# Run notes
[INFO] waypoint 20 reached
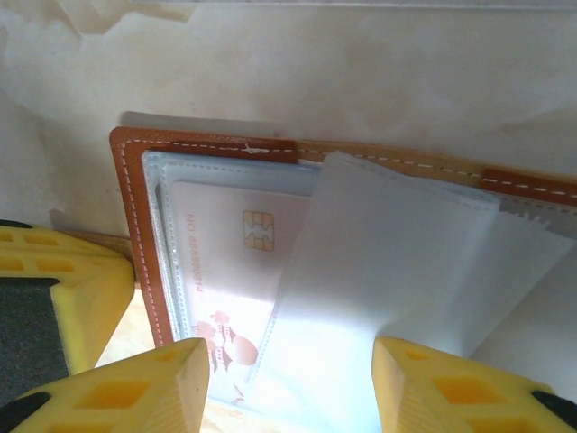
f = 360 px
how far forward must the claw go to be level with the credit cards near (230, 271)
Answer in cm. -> 2.6
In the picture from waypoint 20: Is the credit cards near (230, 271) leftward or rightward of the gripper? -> left
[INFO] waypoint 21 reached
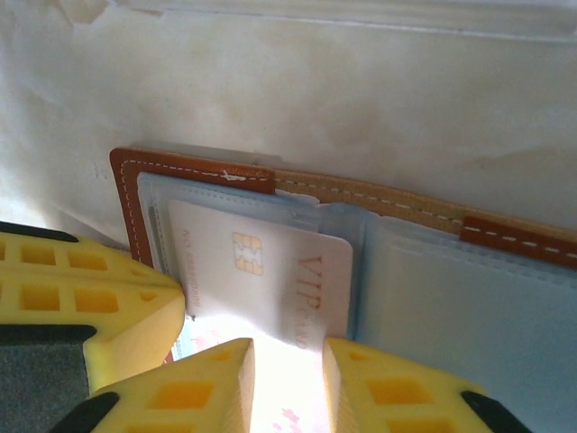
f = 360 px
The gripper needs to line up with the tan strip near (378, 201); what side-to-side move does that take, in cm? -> right 1.9
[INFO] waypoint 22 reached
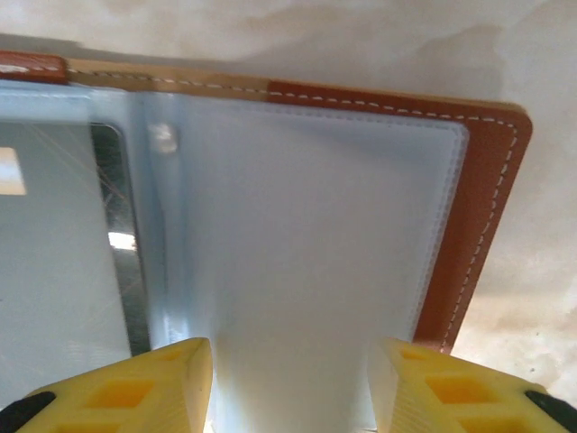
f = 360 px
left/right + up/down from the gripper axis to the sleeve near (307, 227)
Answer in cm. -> right 0.4; up 3.2
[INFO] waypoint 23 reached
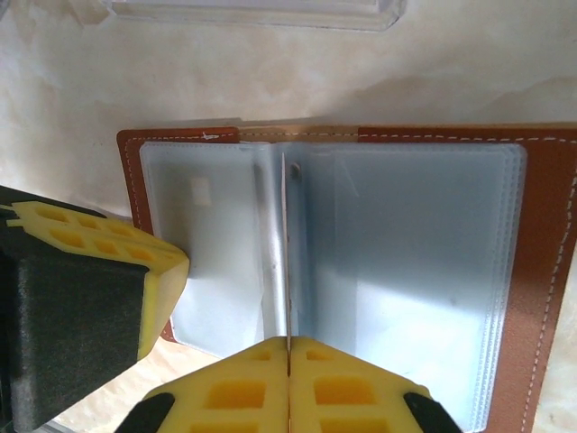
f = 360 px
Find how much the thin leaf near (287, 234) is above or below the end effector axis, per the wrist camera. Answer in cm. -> up 1.5
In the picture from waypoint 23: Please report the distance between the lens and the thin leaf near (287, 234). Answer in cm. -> 12.3
